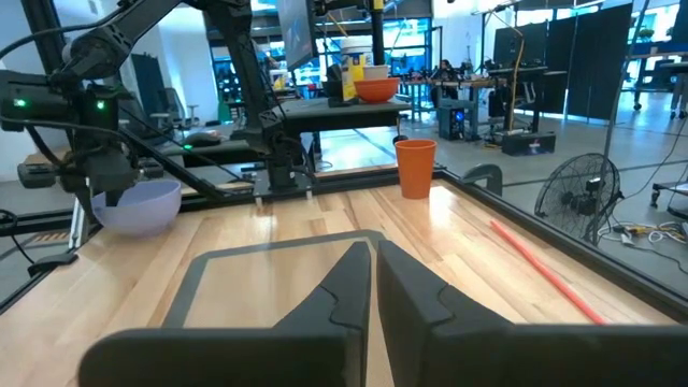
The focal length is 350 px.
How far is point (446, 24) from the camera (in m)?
5.08
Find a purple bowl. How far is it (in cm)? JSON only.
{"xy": [144, 213], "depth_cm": 58.0}
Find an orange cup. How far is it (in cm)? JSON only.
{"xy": [414, 151], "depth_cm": 66.8}
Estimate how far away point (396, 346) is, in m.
0.08
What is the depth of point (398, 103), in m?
1.12
